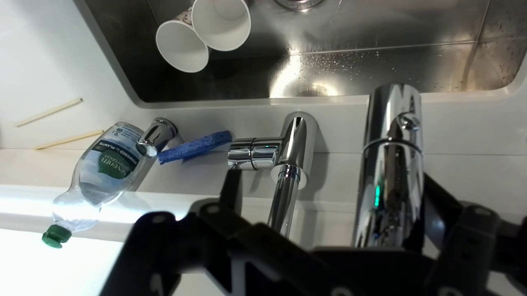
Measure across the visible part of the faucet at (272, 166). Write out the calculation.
Actual size ≈ 12.2 cm
Endpoints: (228, 151), (307, 179)
Apparent size = √((307 - 228)² + (179 - 151)²) = 84 px
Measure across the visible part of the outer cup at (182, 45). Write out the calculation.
Actual size ≈ 8.7 cm
Endpoints: (171, 19), (193, 72)
Apparent size = √((193 - 171)² + (72 - 19)²) = 57 px
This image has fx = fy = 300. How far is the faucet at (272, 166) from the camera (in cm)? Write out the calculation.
Distance from the camera = focal length · actual size / apparent size = 300 · 12.2 / 84 = 43.6 cm
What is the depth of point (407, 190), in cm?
13.5
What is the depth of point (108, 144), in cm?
50.4
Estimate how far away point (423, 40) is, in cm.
51.7
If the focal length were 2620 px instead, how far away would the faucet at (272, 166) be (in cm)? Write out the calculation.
Distance from the camera = focal length · actual size / apparent size = 2620 · 12.2 / 84 = 380.5 cm
